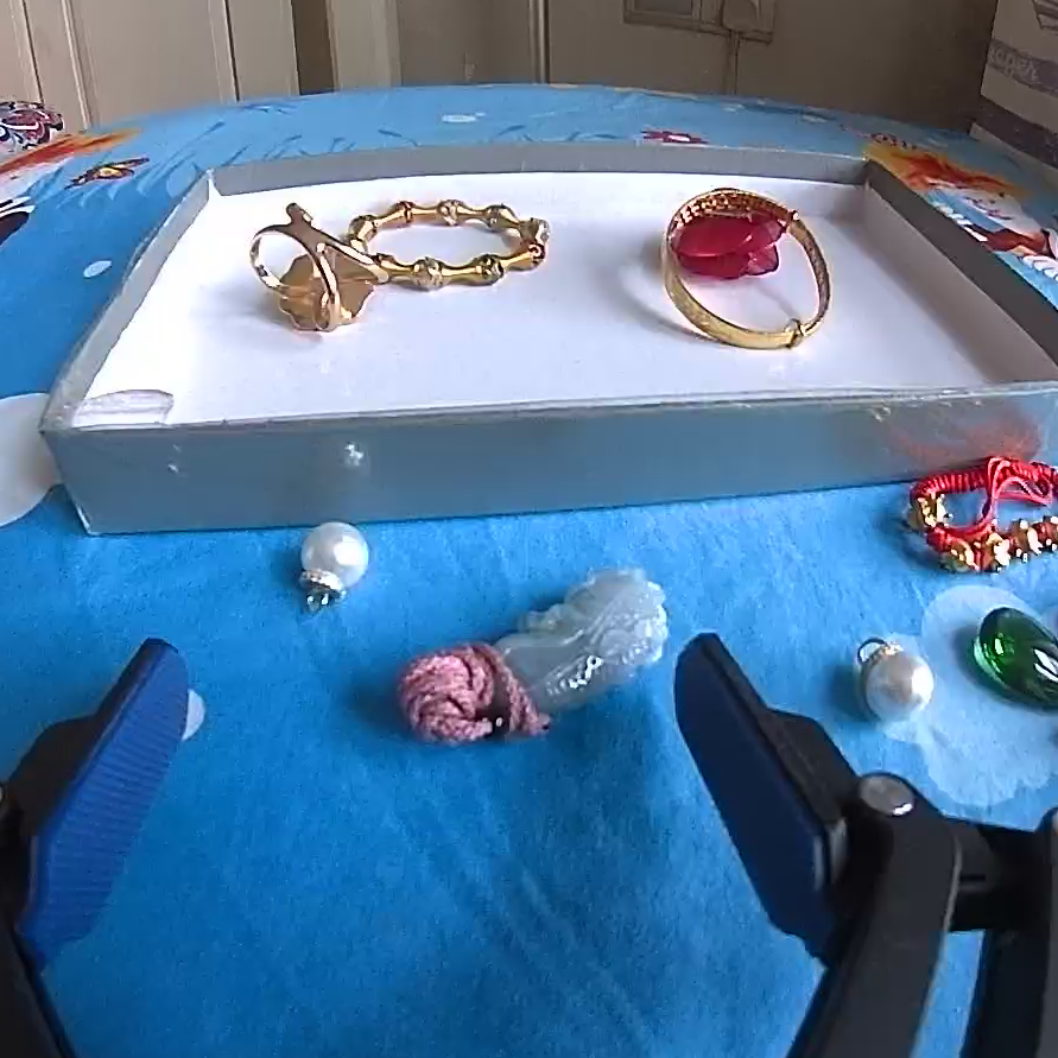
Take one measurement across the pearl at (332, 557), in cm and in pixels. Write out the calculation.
True span ~ 1.5 cm
Opposite edges: (323, 524), (343, 594)
Span in the image = sqrt((343 - 323)**2 + (594 - 524)**2) = 73 px
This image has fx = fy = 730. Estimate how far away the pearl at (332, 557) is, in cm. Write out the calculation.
Depth = focal length * true span / span in the image = 730 * 1.5 / 73 = 15.0 cm
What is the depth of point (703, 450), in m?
0.150
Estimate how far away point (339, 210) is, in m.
0.273
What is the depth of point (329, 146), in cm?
37.4
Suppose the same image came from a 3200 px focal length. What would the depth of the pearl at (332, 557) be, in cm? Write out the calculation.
Depth = focal length * true span / span in the image = 3200 * 1.5 / 73 = 65.8 cm
